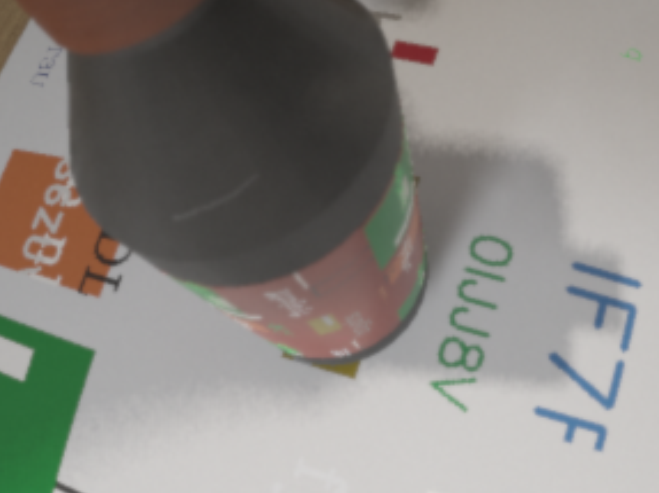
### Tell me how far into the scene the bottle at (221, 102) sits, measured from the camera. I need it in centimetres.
8.8

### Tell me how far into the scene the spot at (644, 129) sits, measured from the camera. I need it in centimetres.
21.5

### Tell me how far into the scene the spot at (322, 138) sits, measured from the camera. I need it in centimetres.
9.8

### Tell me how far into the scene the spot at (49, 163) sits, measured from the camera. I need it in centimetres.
26.3

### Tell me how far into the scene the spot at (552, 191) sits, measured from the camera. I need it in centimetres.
21.4

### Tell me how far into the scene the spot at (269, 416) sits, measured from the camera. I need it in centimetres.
20.7

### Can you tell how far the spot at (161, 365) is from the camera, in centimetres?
22.1

